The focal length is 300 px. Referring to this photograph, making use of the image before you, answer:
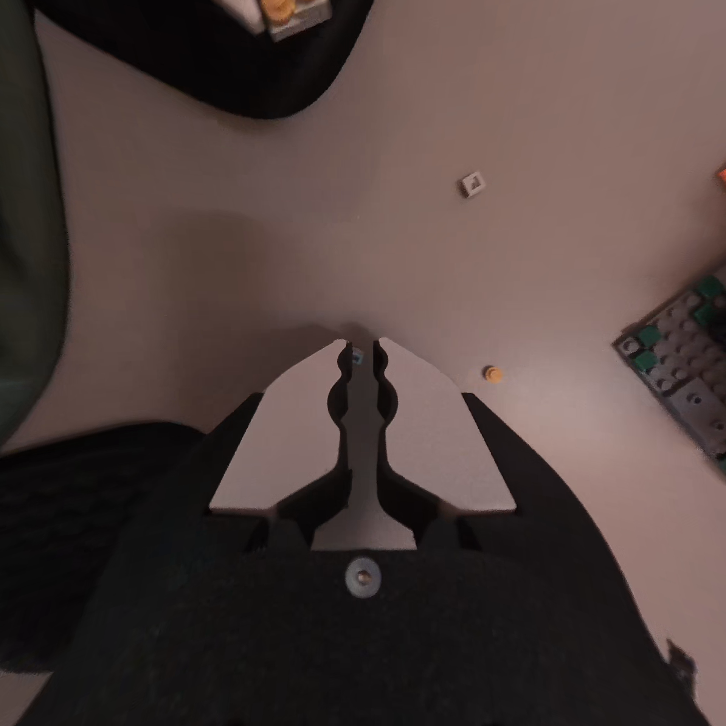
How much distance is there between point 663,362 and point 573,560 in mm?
141

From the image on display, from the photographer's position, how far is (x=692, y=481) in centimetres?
15.2

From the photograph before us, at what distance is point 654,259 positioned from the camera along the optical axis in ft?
0.47

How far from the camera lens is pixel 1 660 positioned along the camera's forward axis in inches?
6.82

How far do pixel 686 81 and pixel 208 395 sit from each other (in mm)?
273

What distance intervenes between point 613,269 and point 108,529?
0.29 metres

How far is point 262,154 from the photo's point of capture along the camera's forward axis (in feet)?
0.51

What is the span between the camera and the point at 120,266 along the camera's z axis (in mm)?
166

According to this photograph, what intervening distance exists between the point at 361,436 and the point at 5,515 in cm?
19.5

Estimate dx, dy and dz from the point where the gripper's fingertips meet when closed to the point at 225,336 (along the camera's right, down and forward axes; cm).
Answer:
(-7.5, -0.6, 2.1)

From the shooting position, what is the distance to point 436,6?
14.1cm

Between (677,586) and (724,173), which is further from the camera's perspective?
(677,586)

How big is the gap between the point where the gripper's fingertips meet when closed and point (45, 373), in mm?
183

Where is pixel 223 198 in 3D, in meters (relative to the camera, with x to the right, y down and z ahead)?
(-0.072, -0.085, 0.158)

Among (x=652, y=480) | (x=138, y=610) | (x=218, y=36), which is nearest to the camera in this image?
(x=138, y=610)

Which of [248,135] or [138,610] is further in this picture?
[248,135]

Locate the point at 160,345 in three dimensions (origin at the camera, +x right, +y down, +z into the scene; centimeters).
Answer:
(-11.3, -1.0, 16.9)

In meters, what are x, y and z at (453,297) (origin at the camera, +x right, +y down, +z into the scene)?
(0.045, -0.033, 0.154)

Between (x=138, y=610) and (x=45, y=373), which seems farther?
(x=45, y=373)

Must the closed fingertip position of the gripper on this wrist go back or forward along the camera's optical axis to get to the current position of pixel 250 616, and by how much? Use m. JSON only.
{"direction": "back", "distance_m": 0.099}

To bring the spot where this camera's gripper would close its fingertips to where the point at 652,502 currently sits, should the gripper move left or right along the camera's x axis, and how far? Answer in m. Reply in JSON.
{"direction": "right", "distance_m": 0.147}

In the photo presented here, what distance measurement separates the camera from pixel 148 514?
0.06 m

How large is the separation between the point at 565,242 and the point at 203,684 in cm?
18.8

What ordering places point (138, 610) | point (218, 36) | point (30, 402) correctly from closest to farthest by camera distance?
1. point (138, 610)
2. point (218, 36)
3. point (30, 402)

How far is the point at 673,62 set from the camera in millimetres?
135

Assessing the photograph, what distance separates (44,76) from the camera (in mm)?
159

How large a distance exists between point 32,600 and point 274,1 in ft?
0.94
